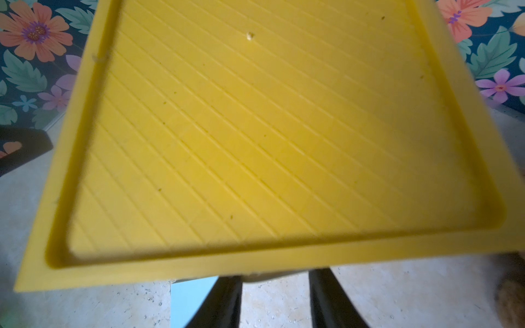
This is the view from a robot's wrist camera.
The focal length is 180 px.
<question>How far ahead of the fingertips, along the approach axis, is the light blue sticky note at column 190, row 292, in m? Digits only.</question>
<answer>0.087</answer>
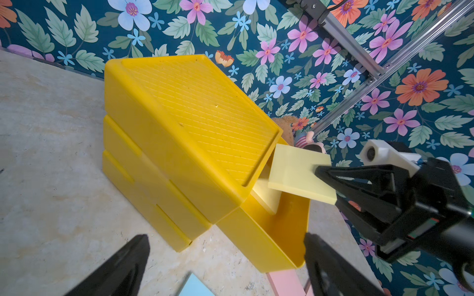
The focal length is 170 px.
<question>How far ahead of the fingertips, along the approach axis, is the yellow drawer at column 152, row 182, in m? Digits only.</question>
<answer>0.122</answer>
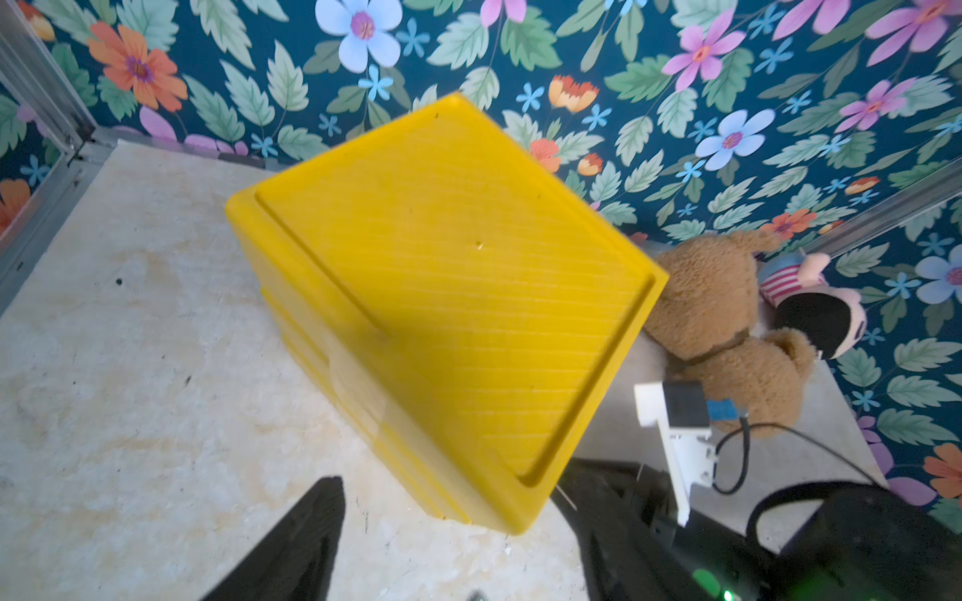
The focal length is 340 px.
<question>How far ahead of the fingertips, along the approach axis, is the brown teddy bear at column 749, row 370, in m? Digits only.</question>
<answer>0.251</answer>
